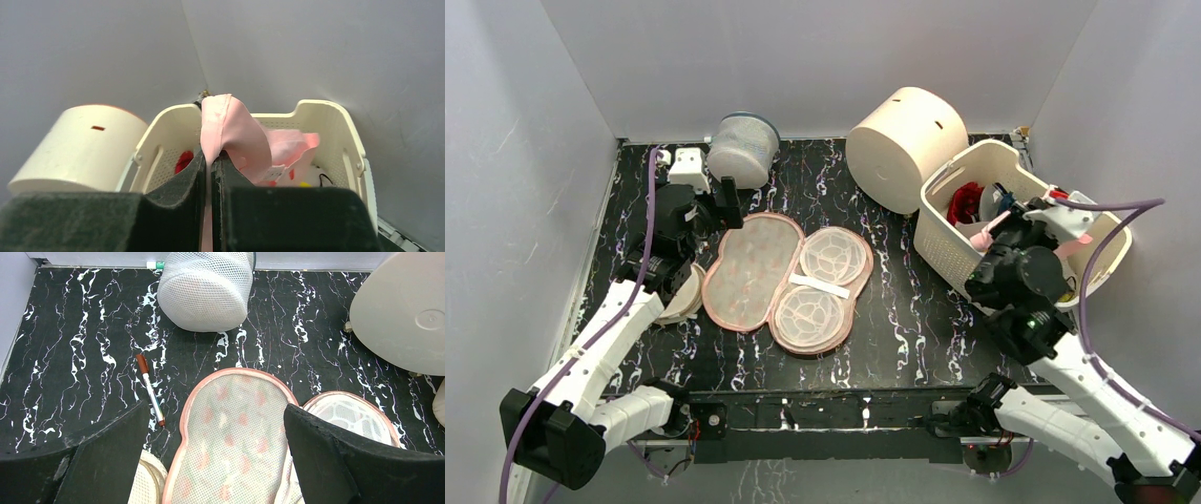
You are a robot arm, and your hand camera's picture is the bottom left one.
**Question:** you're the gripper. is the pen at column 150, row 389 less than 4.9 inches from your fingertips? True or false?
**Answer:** False.

